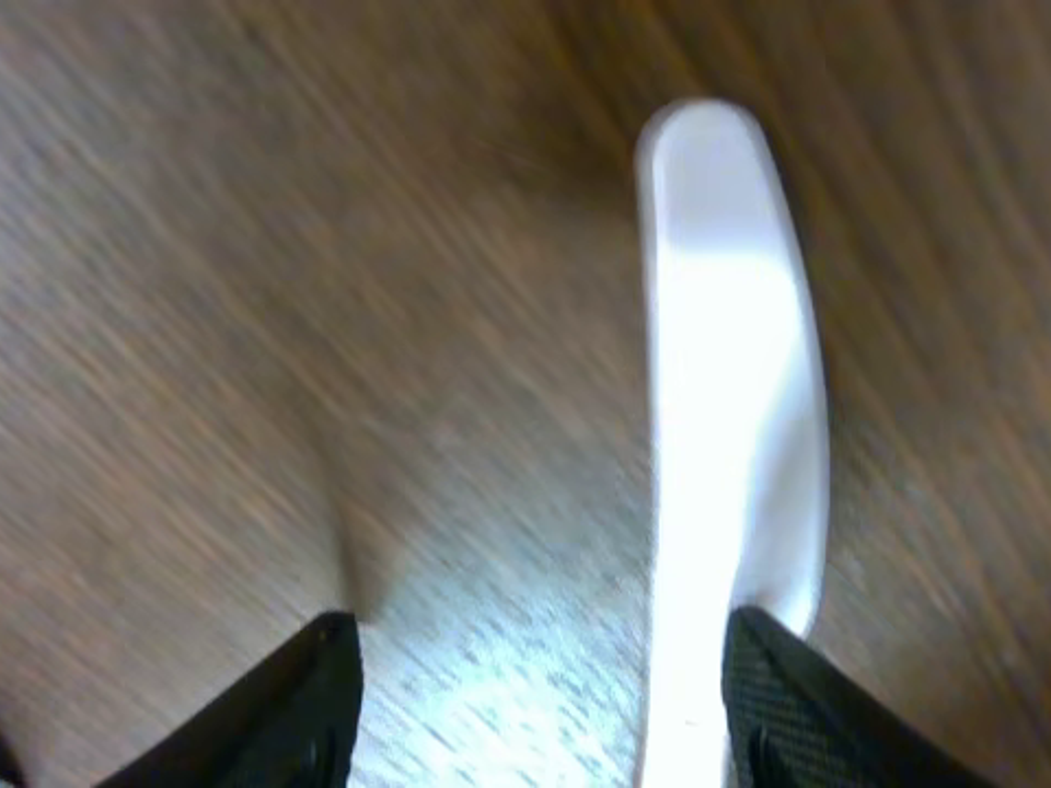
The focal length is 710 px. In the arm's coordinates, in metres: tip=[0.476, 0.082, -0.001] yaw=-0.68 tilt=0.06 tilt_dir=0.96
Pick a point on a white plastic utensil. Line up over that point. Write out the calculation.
White plastic utensil: pixel (732, 329)
Spot straight below the gripper: (542, 619)
Offset right in the image ≈ 0.022 m
Offset up in the image ≈ 0.043 m
Image right, in the arm's axes = (cos(yaw), sin(yaw)) = (cos(-0.68), sin(-0.68)) = (0.778, -0.629)
Image up, in the arm's axes = (-sin(yaw), cos(yaw)) = (0.629, 0.778)
Move = offset right · image right + offset up · image up = 0.022 · (0.778, -0.629) + 0.043 · (0.629, 0.778) = (0.044, 0.020) m
Target = tip + move = (0.476, 0.082) + (0.044, 0.020) = (0.520, 0.102) m
Distance to move = √(0.044² + 0.020²) = 0.048 m
Already lined up (within 0.02 m)? 0.048 ≥ 0.02, so no
